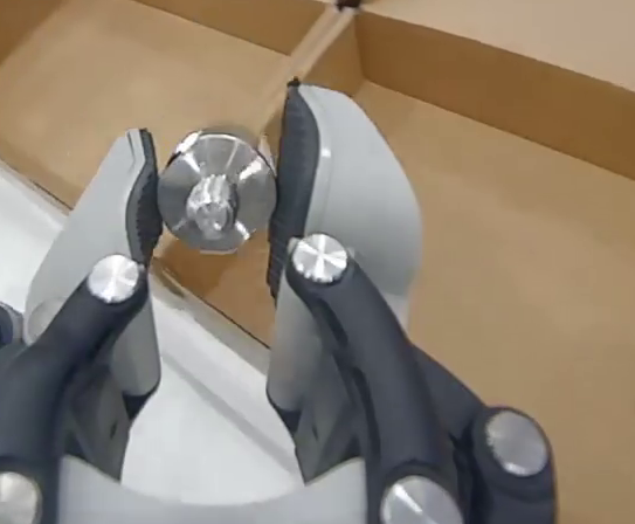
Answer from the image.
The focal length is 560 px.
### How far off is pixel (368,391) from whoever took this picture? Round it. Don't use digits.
Eight centimetres

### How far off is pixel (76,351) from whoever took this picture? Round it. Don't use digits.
Eight centimetres

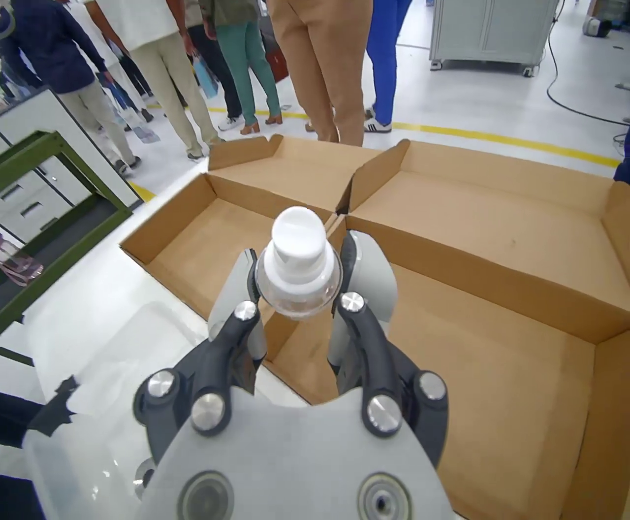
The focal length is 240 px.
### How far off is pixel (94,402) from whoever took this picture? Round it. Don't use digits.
Twenty-five centimetres

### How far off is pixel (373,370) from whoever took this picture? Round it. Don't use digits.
Seven centimetres

